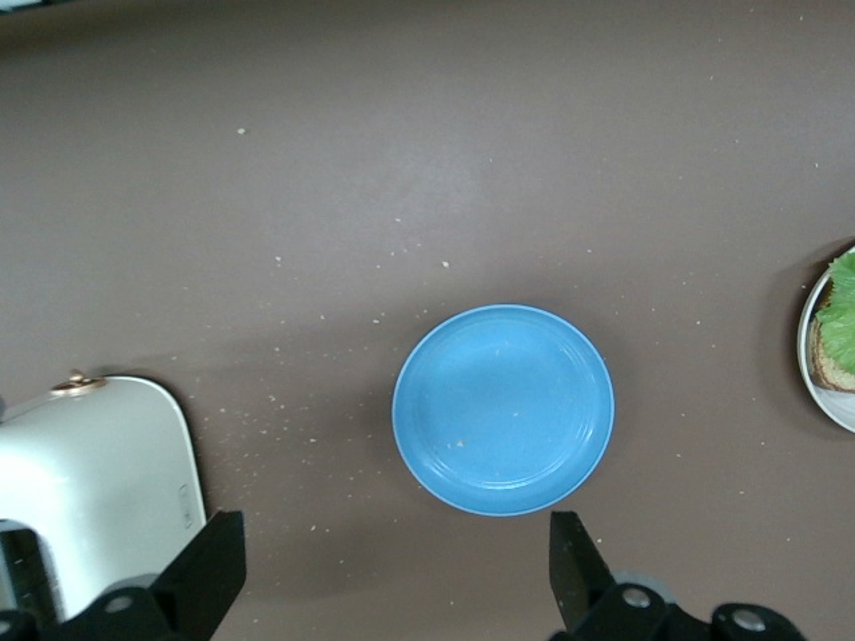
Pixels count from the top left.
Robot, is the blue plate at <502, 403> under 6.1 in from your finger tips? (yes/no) No.
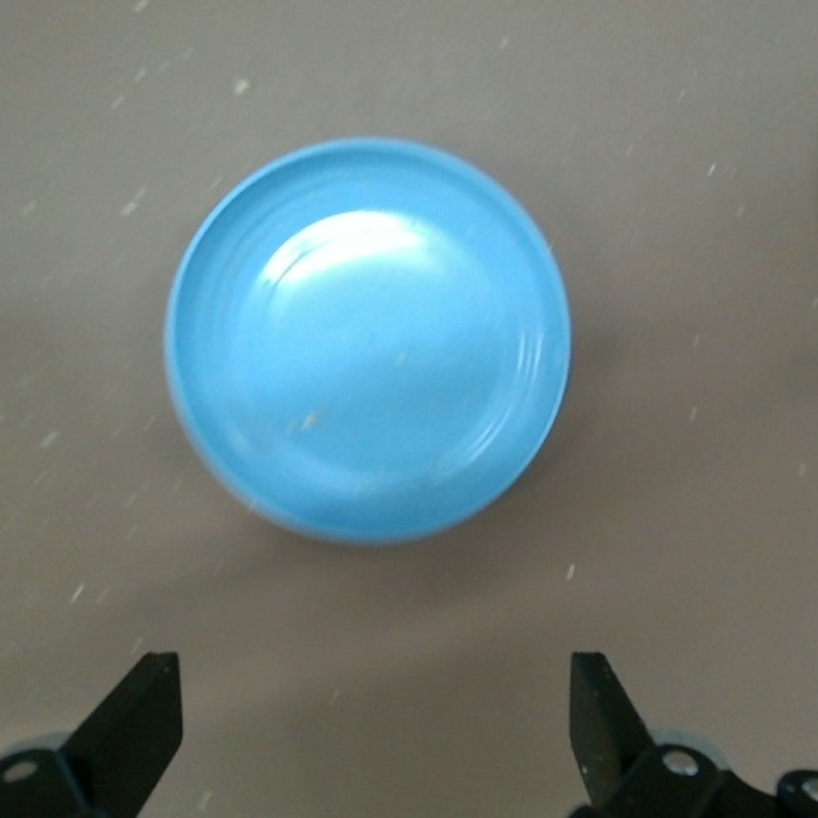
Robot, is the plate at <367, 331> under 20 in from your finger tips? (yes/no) Yes.
